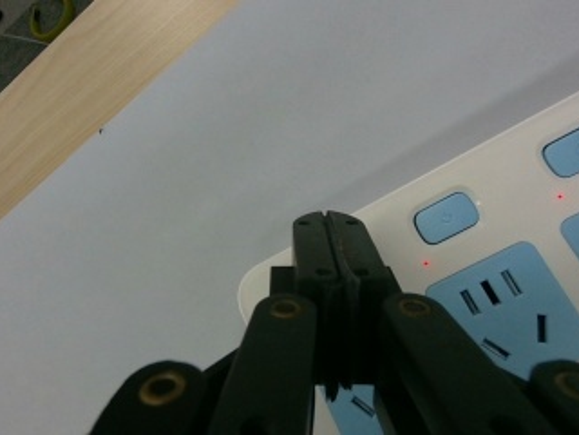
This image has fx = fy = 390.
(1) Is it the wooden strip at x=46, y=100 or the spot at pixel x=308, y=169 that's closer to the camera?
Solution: The spot at pixel x=308, y=169
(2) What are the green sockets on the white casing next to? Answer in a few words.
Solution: The sockets are blue, not green.
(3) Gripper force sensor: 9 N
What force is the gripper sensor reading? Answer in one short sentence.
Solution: The gripper force sensor reads 9 N.
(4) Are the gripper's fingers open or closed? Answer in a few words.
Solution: They are closed.
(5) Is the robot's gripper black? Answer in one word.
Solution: Yes
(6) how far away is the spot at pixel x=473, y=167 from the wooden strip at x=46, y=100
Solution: 258 millimetres
